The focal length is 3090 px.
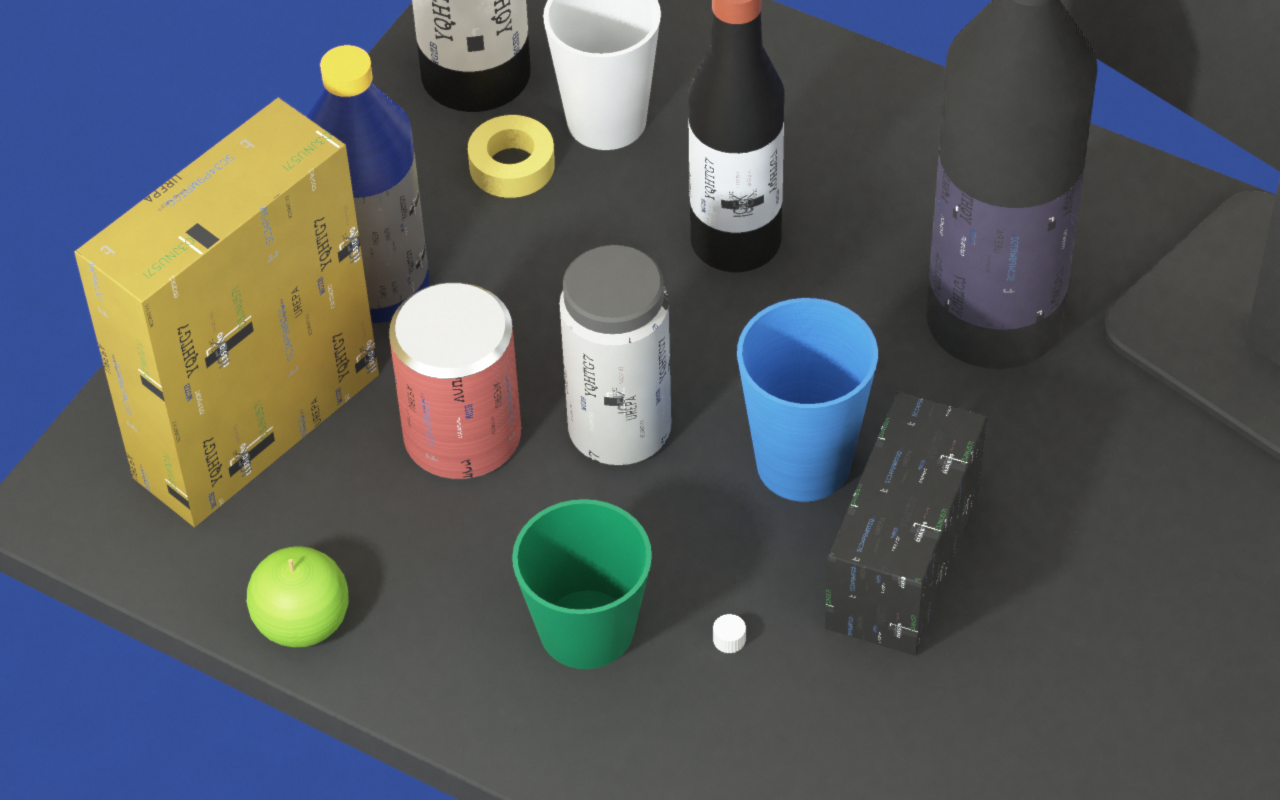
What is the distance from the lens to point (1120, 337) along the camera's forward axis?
1.964 m

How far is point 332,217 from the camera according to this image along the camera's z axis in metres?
1.830

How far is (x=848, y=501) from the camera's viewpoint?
1903mm

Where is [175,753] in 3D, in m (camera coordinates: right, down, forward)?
(-0.427, 0.325, 2.837)

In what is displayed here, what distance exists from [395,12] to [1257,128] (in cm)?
169.8

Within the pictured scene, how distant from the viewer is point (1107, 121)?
329.0cm

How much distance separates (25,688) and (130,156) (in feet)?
2.192

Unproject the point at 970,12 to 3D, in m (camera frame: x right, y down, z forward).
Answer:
(0.363, -0.426, 3.394)

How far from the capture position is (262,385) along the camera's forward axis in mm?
1872

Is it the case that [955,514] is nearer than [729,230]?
Yes

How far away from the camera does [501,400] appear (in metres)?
1.874

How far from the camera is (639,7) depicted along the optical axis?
2048 mm

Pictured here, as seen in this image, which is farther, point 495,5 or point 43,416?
point 43,416

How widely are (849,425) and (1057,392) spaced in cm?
17.7

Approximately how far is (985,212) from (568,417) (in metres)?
0.288

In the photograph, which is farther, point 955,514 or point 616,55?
point 616,55

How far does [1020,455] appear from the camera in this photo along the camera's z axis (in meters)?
1.921
